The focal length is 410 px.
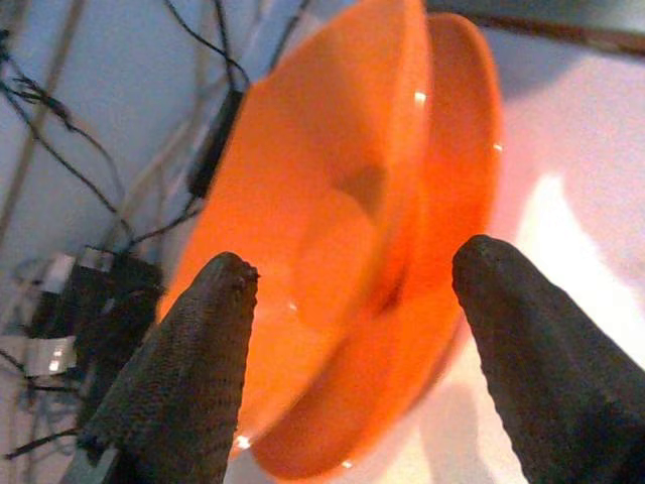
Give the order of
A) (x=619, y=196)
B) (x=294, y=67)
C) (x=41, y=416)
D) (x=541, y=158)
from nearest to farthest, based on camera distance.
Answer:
(x=619, y=196) → (x=541, y=158) → (x=294, y=67) → (x=41, y=416)

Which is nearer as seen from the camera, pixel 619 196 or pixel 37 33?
pixel 619 196

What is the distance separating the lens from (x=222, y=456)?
0.246ft

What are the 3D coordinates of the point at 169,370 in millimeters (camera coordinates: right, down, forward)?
(-24, 20, 63)

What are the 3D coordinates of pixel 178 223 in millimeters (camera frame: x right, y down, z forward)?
(-191, -29, 532)

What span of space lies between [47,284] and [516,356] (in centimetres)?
55.4

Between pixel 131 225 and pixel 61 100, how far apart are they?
6.67 inches

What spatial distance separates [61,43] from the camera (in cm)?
40.2

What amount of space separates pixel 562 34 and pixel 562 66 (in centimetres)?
1.5

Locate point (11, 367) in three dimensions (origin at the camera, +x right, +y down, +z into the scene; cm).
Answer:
(-41.5, 16.2, 53.6)

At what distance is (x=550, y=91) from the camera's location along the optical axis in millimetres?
155

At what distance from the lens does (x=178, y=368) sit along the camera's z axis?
64 mm

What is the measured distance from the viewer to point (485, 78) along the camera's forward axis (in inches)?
5.45

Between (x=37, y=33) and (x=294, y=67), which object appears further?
(x=37, y=33)

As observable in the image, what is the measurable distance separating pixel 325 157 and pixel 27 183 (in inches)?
17.24

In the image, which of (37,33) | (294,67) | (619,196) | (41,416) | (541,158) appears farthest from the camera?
(41,416)

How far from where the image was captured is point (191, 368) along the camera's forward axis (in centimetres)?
6.5

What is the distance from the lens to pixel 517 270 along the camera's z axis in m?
0.079

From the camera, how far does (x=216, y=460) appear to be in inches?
2.85

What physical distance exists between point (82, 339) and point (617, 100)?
543 millimetres

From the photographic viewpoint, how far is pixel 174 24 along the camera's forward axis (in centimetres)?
41.8

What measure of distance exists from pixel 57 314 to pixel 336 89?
0.455m

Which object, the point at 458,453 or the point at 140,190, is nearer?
the point at 458,453
